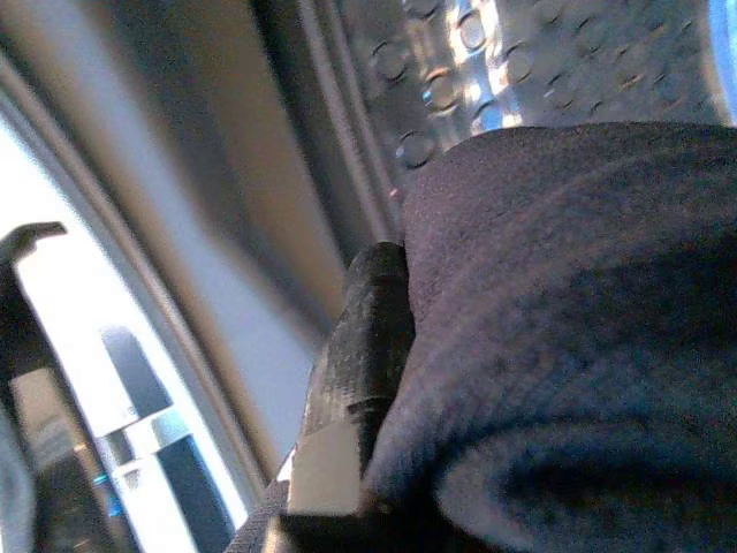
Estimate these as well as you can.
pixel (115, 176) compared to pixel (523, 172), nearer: pixel (523, 172)
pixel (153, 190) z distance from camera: 16.8 cm
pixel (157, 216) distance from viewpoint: 16.9 cm
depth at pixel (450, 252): 6.3 cm
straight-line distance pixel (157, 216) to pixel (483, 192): 14.0 cm
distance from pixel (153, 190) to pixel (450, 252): 14.0 cm
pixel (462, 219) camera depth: 6.4 cm
